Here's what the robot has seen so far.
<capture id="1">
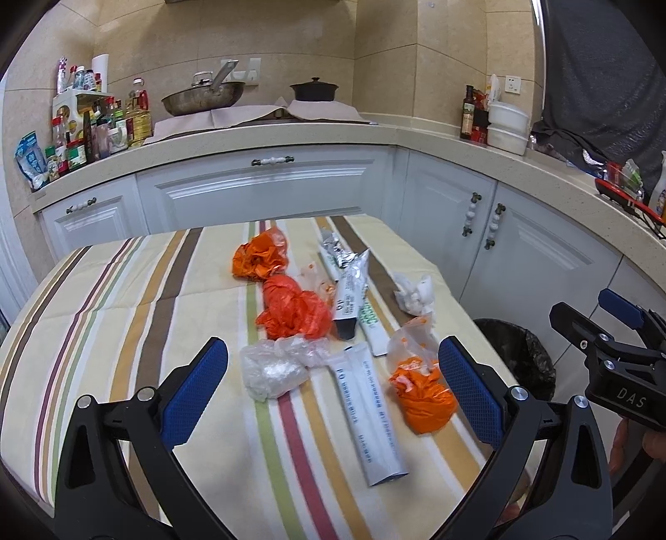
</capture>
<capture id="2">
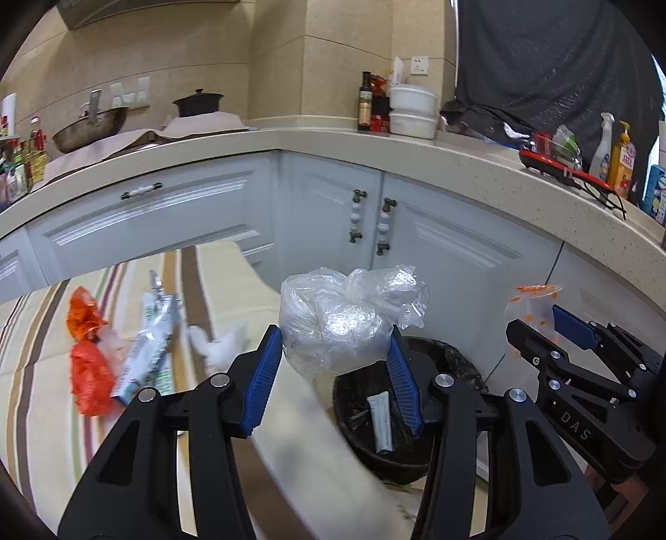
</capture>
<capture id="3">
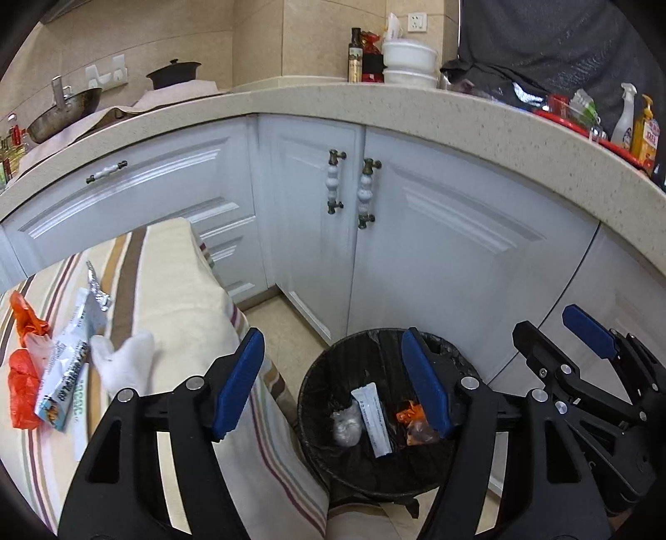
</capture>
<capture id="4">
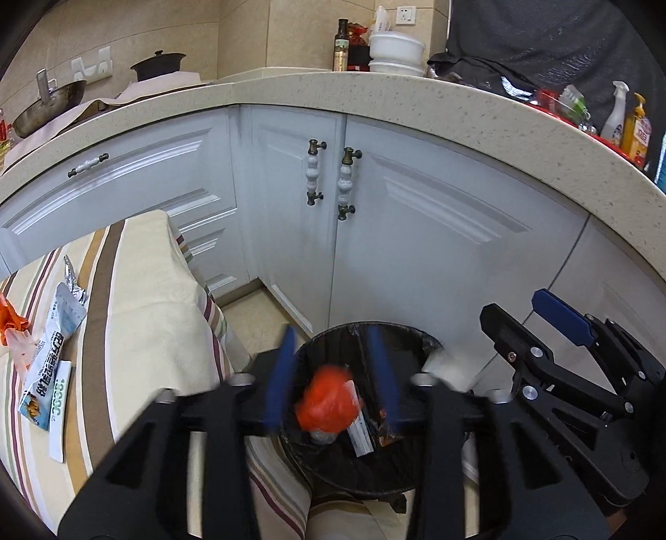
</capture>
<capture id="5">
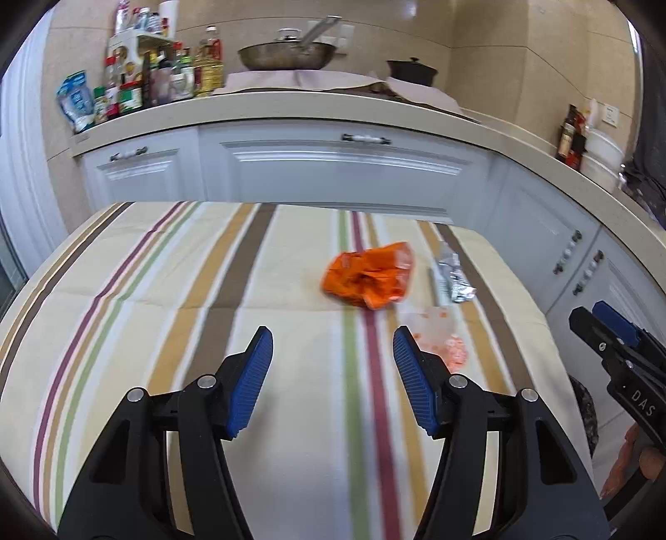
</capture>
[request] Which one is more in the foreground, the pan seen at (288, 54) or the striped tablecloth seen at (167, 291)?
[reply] The striped tablecloth is closest.
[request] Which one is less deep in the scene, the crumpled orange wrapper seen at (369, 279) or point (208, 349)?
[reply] It looks like point (208, 349) is nearer.
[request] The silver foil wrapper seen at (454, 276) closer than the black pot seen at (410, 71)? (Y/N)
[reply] Y
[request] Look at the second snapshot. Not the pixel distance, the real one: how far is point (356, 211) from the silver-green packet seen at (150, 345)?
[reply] approx 43.4 centimetres
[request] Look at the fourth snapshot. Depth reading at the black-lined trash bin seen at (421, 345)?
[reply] That's 37.8 centimetres.
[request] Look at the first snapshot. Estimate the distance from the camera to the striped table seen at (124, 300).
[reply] The depth is 27.4 centimetres.
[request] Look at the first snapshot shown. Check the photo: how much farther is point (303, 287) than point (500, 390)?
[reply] About 21.5 centimetres.
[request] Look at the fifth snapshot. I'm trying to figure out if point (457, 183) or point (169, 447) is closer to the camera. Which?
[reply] Point (169, 447), I think.
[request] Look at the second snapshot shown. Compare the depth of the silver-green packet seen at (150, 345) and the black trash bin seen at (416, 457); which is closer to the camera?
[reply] The silver-green packet sits closer.
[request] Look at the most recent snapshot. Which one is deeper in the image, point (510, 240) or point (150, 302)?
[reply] Point (510, 240) is farther.
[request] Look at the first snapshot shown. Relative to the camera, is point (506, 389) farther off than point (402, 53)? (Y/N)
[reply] N
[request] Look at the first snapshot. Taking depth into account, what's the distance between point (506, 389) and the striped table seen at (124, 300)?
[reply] approx 41.2 centimetres
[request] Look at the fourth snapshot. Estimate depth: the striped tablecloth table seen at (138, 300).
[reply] Somewhere near 18.5 centimetres.
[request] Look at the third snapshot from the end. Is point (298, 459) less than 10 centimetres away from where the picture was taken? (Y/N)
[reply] N
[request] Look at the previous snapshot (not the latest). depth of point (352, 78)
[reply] Maybe 25.7 centimetres.
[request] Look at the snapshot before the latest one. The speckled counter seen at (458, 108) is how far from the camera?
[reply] Depth: 18.7 centimetres.
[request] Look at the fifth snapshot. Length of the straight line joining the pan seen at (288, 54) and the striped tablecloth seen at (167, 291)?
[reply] ~67.7 centimetres
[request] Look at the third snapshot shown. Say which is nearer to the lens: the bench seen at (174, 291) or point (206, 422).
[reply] Looks like point (206, 422).
